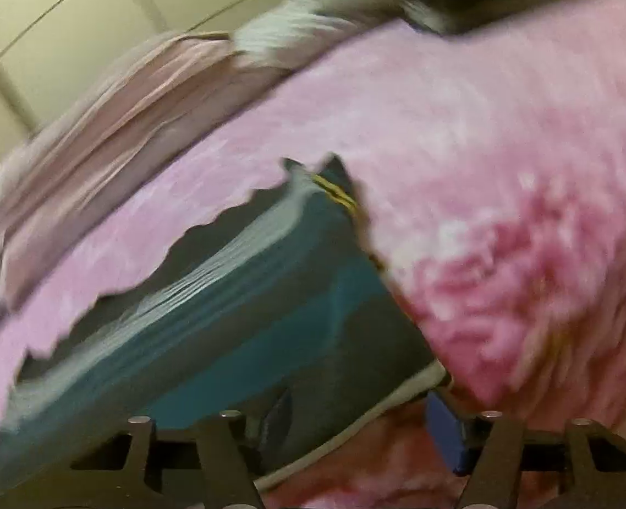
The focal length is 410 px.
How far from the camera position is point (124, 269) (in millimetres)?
578

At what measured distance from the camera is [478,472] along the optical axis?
0.063 metres

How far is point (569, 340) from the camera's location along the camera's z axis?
0.658 feet

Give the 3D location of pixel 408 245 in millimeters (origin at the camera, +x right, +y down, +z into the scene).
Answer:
(67, -7, 284)

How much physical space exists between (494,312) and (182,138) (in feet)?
2.537

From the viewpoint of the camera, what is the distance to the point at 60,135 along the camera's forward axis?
741mm

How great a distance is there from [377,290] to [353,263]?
27 mm

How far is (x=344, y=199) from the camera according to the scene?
0.312 metres

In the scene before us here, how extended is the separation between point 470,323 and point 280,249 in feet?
0.477

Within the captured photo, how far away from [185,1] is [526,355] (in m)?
2.399

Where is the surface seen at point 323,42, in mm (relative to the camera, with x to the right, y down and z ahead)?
(11, -493, 864)

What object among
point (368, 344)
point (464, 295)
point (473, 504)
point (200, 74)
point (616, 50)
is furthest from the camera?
point (200, 74)

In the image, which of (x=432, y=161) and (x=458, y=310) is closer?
(x=458, y=310)

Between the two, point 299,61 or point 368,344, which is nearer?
point 368,344

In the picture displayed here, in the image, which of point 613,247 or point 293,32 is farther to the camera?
point 293,32

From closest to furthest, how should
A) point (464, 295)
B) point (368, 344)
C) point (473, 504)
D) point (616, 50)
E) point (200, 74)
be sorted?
point (473, 504) → point (368, 344) → point (464, 295) → point (616, 50) → point (200, 74)

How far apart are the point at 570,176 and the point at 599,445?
0.800 feet

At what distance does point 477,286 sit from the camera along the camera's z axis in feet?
0.746

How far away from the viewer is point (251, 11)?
2.064 metres

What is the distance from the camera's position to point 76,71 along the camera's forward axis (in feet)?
5.952

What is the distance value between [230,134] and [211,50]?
7.49 inches

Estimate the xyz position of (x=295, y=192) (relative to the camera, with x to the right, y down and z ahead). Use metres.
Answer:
(-0.015, -0.053, 0.348)

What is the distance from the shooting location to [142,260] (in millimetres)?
560
